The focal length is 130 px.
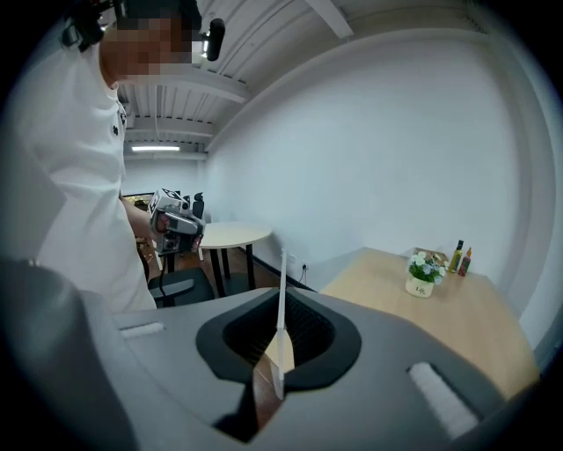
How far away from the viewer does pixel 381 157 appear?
763mm

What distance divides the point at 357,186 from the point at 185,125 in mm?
4042

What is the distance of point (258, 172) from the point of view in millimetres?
1857

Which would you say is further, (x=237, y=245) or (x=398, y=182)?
(x=237, y=245)

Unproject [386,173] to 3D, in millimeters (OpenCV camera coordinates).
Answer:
(737, -354, 762)

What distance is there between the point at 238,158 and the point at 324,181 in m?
1.80

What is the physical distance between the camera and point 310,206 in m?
1.29

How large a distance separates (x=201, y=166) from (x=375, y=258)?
544.0 centimetres

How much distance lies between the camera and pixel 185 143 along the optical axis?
3755 mm

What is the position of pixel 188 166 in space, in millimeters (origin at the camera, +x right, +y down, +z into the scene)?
(-3404, -2084, 4029)

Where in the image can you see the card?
[282, 290]

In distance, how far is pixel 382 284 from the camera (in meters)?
0.49

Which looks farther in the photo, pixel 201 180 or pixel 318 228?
pixel 201 180

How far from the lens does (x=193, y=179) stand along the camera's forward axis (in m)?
4.26

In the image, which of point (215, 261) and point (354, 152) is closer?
point (354, 152)

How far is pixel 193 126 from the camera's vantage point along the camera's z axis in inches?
101.95

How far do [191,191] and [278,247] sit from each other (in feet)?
14.55

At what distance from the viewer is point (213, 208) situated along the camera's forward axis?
3.77m
